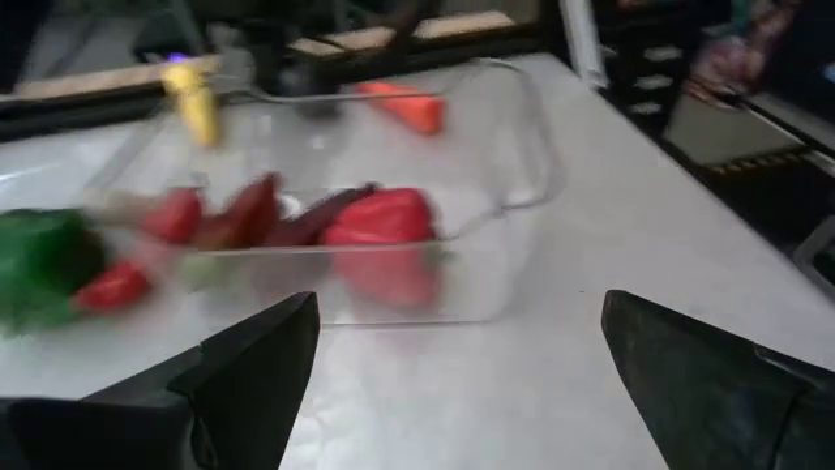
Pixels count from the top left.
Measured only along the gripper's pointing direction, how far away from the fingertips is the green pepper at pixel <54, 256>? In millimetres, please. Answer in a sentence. Counting only the direction the gripper points, the green pepper at pixel <54, 256> is ahead of the jaw tips by 160 millimetres.
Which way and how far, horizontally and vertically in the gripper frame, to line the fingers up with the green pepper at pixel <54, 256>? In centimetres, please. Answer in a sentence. The alignment correction needed for the green pepper at pixel <54, 256> in the gripper's own frame is 25.5 centimetres to the left and 5.0 centimetres down.
